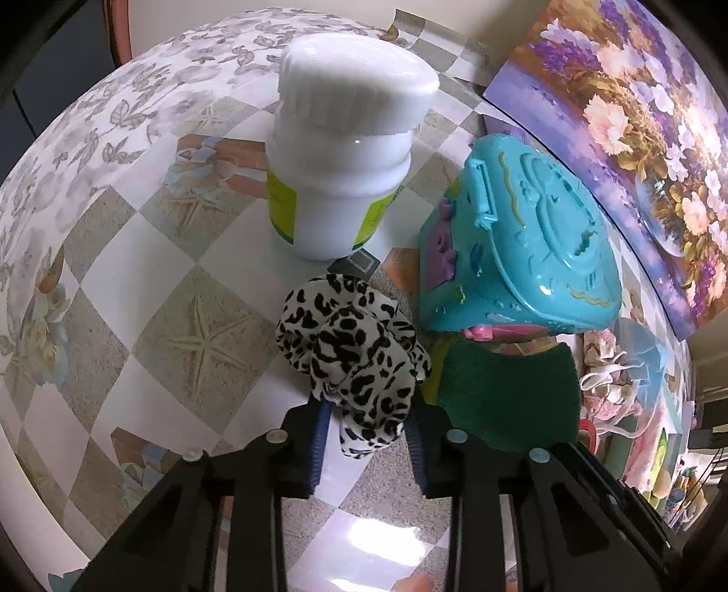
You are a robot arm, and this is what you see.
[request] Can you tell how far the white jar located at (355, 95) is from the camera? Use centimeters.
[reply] About 5.5 cm.
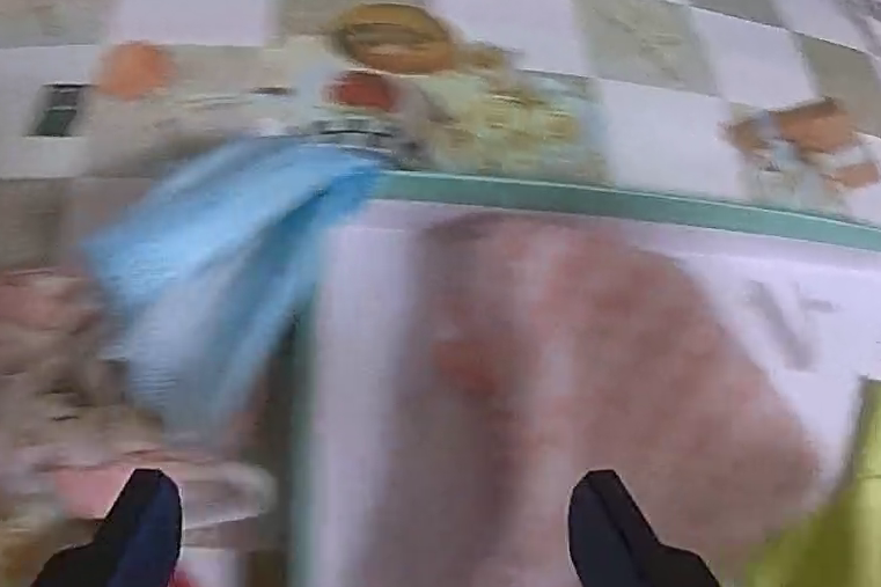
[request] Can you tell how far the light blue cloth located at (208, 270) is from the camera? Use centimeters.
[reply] About 16.7 cm.
